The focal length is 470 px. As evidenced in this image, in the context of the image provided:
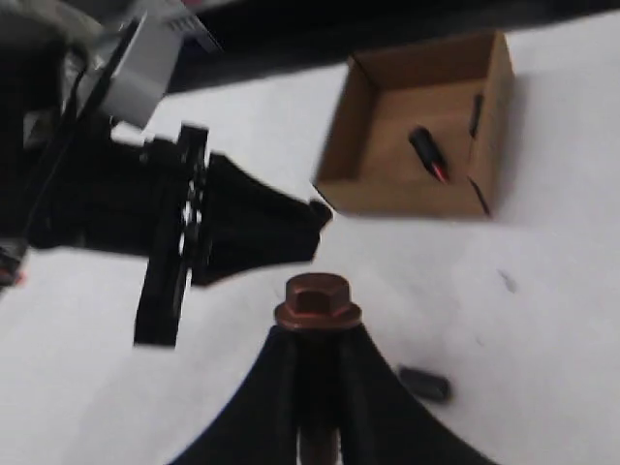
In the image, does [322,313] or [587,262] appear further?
[587,262]

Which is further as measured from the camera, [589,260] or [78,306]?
[78,306]

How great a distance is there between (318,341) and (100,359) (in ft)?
1.473

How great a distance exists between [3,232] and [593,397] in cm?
34.3

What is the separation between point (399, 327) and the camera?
35.9 centimetres

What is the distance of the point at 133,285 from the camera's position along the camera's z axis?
19.80 inches

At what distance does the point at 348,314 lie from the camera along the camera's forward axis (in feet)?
0.342

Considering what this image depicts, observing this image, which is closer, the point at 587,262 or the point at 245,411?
the point at 245,411

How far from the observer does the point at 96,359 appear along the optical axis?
0.478 meters

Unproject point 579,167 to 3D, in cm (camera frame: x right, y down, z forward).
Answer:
(20.0, -3.4, 35.9)

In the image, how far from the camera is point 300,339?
0.327 ft

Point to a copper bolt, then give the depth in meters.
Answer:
(319, 302), 0.101 meters

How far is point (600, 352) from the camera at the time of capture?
11.79 inches

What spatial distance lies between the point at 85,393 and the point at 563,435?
0.412m

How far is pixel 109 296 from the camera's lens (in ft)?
1.664

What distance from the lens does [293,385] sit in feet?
0.285

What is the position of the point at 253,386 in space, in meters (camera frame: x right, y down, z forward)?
(-0.011, 0.032, 0.087)

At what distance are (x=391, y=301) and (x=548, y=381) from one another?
117 millimetres
